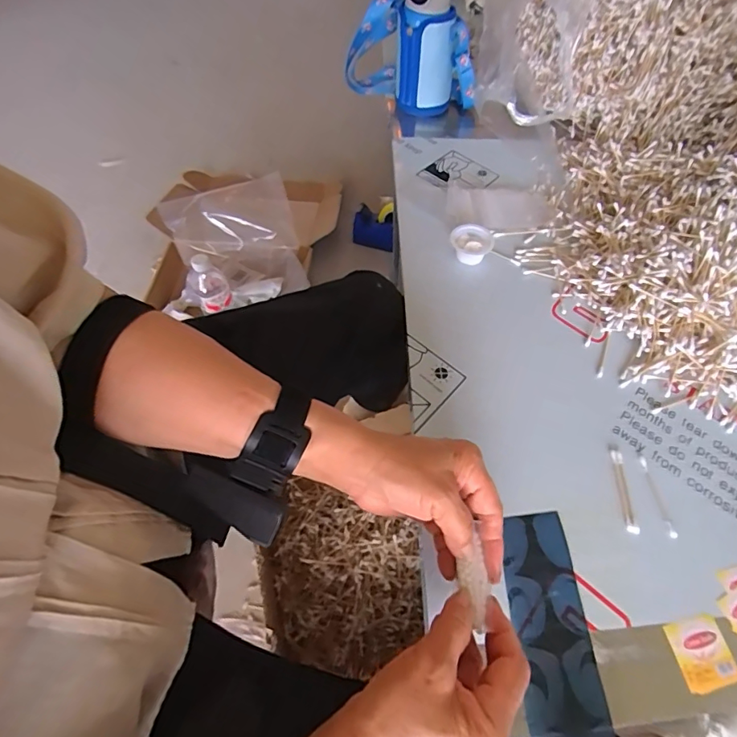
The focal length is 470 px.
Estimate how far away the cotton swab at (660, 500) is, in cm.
43.4
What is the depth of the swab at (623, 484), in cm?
43.5
